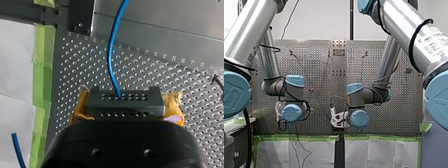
quick q: the point at [193, 73] under 20 cm from the cam?

No.

Measure the white sheet near [0, 87] to the point at [197, 102], straight line. Use centimetres.

50.7

closer to camera: the point at [197, 102] or the point at [12, 74]?

point at [197, 102]

